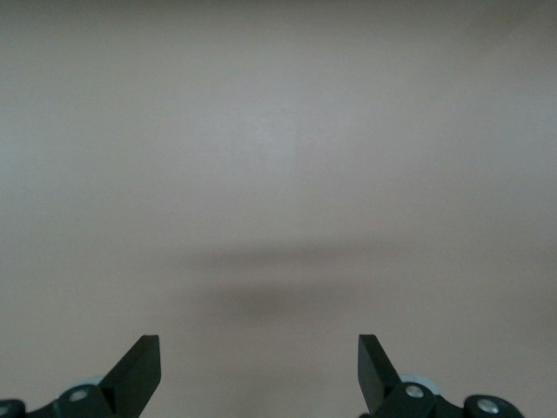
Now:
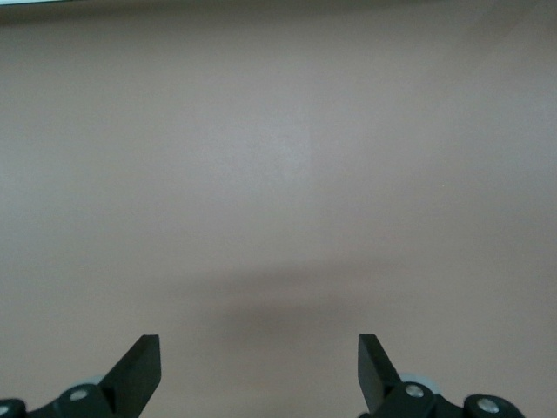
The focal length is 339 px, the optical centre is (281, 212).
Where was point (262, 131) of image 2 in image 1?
[246, 120]
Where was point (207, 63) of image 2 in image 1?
[193, 44]
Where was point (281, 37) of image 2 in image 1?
[271, 20]
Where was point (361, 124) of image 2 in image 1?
[349, 117]
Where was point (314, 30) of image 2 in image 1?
[307, 14]
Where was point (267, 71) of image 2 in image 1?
[255, 57]
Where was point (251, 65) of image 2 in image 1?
[239, 49]
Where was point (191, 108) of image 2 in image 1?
[174, 91]
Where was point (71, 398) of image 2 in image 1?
on the gripper
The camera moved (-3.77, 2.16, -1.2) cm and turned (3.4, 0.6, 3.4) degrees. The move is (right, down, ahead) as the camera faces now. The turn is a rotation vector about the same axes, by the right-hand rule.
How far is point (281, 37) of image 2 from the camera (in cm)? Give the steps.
Match in image 1: (271, 20)
Lens distortion: small
Corrected for the turn = (271, 20) rotated by (-3.4, -0.6, -3.4) degrees = (257, 47)
Shift in x = 257 - 281 = -24 px
Pixels from centre = 257 - 281 = -24 px
Depth = (focal length * move right - pixels from centre * move ahead) / shift = (339 * (-3.77) - (-24) * (-1.2)) / (-24) = (-1278.03 - 28.8) / (-24) = -1306.83 / (-24) = 54.5 cm
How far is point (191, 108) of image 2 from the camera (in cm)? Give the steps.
Match in image 1: (174, 91)
Lens distortion: small
Corrected for the turn = (174, 91) rotated by (-3.4, -0.6, -3.4) degrees = (166, 119)
Shift in x = 166 - 191 = -25 px
Pixels from centre = 166 - 281 = -115 px
Depth = (focal length * move right - pixels from centre * move ahead) / shift = (339 * (-3.77) - (-115) * (-1.2)) / (-25) = (-1278.03 - 138) / (-25) = -1416.03 / (-25) = 56.6 cm
